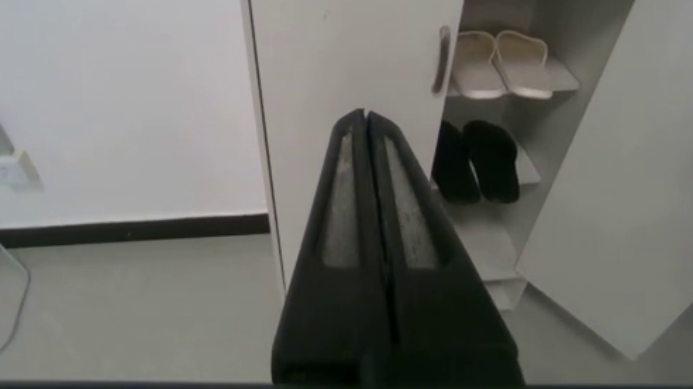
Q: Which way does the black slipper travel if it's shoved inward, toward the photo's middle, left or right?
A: Left
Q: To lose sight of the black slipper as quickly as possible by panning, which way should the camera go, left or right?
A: Left
